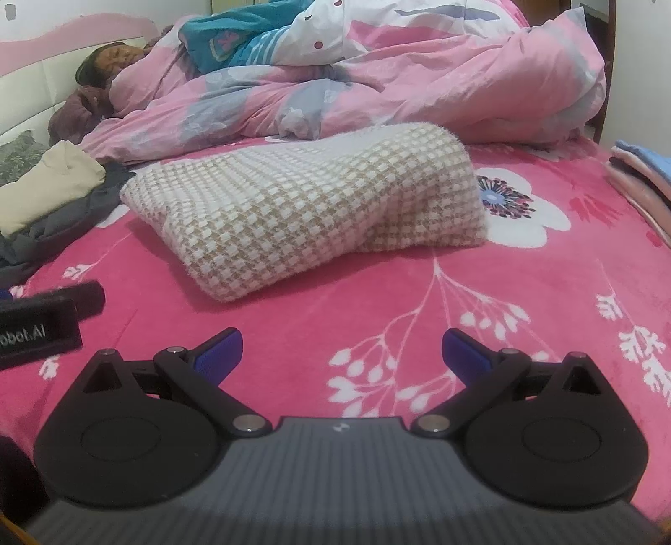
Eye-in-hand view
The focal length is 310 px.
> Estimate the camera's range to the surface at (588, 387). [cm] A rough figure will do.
7 centimetres or so.
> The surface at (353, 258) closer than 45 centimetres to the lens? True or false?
true
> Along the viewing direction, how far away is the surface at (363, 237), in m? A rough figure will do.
The depth is 0.29 metres.
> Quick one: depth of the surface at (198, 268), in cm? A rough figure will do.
24 centimetres from the camera.
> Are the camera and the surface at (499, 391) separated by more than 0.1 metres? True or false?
false
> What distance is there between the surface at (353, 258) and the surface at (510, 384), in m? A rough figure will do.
approx 0.24 metres
